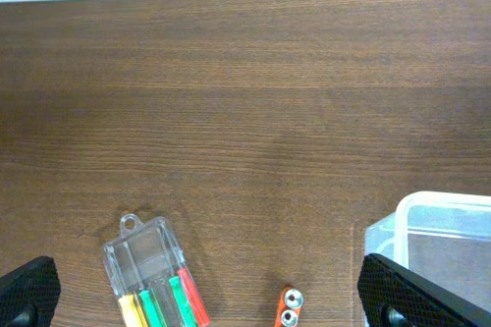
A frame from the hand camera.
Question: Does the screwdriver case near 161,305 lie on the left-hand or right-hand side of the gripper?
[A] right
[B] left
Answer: B

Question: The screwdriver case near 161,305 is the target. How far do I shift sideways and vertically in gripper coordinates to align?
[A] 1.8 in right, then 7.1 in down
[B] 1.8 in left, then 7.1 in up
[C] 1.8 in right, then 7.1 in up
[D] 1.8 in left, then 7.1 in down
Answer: D

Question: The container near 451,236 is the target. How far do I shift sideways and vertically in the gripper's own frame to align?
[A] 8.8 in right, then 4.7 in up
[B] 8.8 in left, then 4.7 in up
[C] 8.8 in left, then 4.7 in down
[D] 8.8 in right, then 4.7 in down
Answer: D

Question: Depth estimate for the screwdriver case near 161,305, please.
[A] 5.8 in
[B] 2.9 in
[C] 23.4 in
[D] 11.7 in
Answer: D

